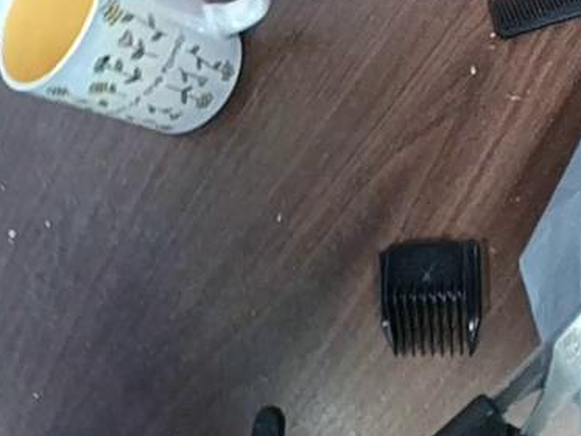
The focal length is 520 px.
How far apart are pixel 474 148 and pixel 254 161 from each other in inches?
4.86

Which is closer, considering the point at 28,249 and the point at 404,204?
the point at 404,204

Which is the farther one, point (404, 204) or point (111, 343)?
point (111, 343)

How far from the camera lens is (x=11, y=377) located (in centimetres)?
39.9

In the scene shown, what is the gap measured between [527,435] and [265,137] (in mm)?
239

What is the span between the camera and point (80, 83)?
230mm

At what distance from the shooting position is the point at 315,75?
28.8cm

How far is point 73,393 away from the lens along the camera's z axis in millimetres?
357

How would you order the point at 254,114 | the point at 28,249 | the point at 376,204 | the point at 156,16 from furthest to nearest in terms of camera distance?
the point at 28,249 → the point at 254,114 → the point at 376,204 → the point at 156,16

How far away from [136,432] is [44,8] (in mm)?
277

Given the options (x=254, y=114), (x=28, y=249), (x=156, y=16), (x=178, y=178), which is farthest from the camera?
(x=28, y=249)

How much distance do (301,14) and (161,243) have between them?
167 mm

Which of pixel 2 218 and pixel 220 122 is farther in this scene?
pixel 2 218

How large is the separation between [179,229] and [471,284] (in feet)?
0.587

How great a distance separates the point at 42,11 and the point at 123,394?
253mm

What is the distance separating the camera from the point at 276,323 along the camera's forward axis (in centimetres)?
28.4

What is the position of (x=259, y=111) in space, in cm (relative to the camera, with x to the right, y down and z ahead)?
(-1.8, -6.3, 30.3)

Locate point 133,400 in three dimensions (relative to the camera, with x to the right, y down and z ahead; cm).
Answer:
(-10.6, 12.4, 32.8)

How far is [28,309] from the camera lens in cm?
39.3

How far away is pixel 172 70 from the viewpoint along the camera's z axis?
260 mm

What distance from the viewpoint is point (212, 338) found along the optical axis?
0.303 m

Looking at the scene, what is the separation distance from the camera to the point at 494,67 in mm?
242

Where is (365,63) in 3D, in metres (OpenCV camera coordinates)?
(0.041, -0.084, 0.275)
